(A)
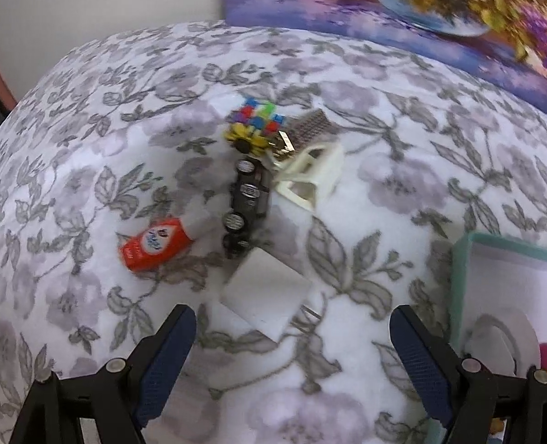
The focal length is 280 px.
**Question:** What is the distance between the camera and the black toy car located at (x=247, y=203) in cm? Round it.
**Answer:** 18 cm

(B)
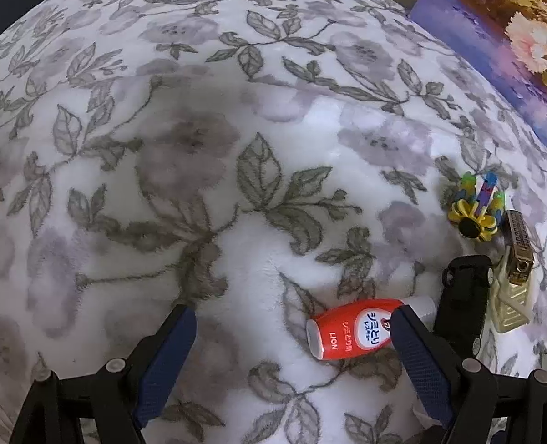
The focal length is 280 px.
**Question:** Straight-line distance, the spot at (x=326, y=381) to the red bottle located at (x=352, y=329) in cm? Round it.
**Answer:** 4 cm

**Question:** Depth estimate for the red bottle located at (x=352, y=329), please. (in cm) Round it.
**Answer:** 12 cm

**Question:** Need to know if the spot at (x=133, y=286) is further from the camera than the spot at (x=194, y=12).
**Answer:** No

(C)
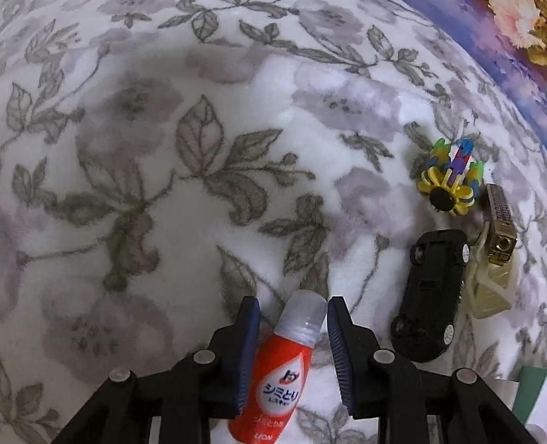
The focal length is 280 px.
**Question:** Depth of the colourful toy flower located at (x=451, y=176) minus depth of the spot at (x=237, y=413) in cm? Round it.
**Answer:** 7 cm

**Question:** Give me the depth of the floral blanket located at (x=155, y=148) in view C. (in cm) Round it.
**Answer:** 13 cm

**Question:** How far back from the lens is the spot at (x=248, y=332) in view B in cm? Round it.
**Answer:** 13 cm

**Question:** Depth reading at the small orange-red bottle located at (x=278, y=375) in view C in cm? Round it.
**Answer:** 10 cm

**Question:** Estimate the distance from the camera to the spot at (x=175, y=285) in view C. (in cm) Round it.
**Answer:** 12 cm

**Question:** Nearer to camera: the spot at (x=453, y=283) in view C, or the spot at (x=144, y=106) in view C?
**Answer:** The spot at (x=453, y=283) in view C

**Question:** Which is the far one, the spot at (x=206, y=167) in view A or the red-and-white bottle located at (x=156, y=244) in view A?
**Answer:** The spot at (x=206, y=167) in view A

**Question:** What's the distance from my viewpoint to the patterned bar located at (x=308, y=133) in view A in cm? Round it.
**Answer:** 20 cm

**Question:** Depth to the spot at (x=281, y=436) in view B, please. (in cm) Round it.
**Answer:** 12 cm

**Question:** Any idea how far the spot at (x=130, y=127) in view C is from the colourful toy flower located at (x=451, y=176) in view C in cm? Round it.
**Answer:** 18 cm

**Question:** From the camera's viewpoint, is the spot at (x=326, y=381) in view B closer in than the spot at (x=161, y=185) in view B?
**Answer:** Yes

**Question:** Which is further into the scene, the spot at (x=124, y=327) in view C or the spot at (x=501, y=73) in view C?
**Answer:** The spot at (x=501, y=73) in view C

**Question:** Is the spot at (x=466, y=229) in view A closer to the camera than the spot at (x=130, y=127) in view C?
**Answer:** No

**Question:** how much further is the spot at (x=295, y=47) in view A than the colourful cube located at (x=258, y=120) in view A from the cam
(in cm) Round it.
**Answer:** 11 cm

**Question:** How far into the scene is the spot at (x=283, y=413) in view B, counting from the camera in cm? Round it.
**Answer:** 12 cm

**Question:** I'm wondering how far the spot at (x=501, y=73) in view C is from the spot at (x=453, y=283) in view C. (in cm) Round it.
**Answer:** 31 cm

